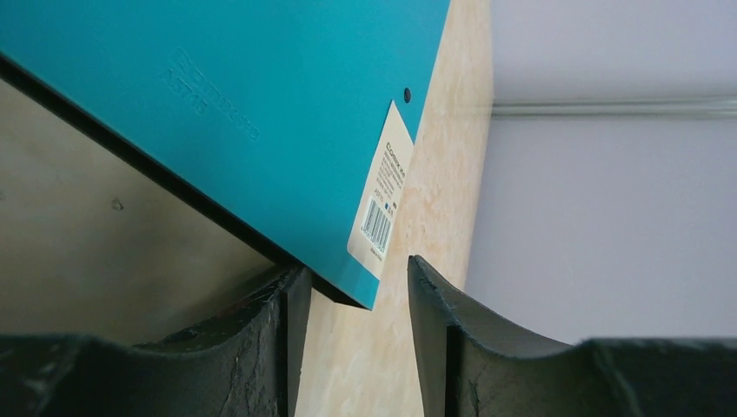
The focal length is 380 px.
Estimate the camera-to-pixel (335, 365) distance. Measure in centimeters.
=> 19.8 cm
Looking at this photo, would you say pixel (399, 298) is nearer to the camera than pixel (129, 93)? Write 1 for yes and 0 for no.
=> 0
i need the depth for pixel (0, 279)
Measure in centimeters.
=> 6.7 cm
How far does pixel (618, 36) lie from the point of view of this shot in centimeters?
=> 61.8 cm
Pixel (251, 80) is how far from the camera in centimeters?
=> 11.1 cm
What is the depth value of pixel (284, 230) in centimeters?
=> 12.6 cm
